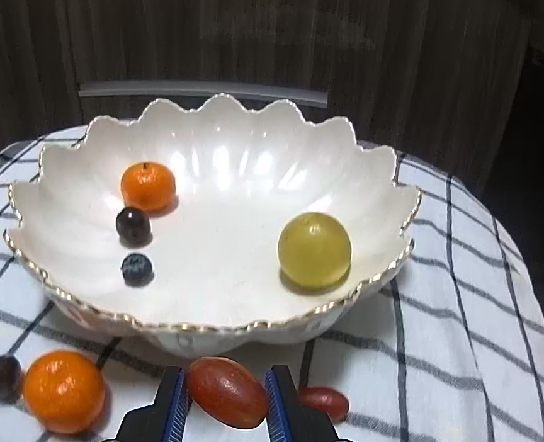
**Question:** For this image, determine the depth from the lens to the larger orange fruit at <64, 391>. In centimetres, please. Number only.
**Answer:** 15.0

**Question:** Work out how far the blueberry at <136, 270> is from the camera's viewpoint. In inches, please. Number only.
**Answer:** 9.5

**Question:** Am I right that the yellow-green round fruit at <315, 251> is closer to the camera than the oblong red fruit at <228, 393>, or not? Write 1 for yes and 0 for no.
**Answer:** 0

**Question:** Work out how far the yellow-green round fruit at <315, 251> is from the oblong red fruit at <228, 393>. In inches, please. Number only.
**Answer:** 5.4

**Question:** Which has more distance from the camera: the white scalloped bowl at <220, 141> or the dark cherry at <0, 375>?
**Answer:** white scalloped bowl

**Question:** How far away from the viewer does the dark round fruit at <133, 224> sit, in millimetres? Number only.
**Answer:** 269

